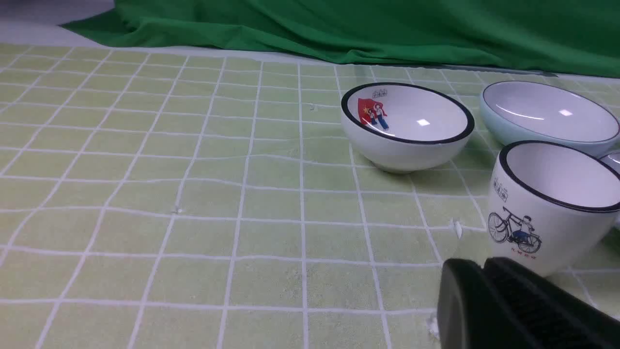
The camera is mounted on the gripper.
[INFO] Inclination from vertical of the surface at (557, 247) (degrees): 10°
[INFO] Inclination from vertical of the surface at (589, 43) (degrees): 1°
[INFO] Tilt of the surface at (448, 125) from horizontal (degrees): 57°
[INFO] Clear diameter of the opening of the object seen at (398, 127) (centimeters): 10.3 cm
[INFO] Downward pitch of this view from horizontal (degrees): 36°
